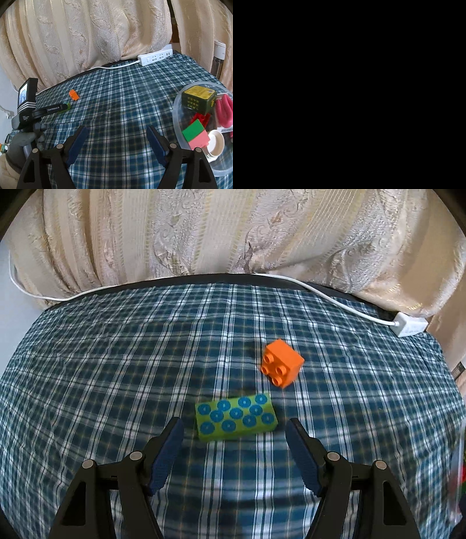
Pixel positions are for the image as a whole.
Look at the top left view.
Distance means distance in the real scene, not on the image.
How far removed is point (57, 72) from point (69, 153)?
0.579 m

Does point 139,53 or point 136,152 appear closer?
point 136,152

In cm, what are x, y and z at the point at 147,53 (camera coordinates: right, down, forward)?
(13.1, -17.8, 36.9)

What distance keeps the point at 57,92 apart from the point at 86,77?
7.02 inches

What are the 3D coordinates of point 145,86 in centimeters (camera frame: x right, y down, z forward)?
(8.5, -2.5, 27.7)

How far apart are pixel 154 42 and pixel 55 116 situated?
1.497 ft

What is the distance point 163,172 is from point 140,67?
0.363 meters

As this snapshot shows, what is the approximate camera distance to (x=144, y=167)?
11.7 cm

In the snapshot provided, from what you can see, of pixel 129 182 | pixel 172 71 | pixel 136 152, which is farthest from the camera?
pixel 172 71

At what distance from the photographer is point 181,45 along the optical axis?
37.9 centimetres

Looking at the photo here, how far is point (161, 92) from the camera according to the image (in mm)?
236

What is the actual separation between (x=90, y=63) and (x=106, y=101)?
29.2 cm

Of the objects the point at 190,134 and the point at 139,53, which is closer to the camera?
the point at 190,134

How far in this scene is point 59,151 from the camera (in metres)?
0.059

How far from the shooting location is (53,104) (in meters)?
0.368

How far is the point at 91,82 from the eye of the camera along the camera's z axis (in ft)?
1.288

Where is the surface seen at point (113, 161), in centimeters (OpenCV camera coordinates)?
(-0.6, 12.0, 14.1)

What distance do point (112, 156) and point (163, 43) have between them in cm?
42.2

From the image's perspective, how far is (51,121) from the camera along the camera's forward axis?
0.904 feet

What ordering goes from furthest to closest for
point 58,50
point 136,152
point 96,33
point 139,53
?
point 58,50
point 139,53
point 96,33
point 136,152

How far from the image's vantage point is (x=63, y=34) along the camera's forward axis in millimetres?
364

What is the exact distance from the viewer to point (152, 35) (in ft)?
0.976
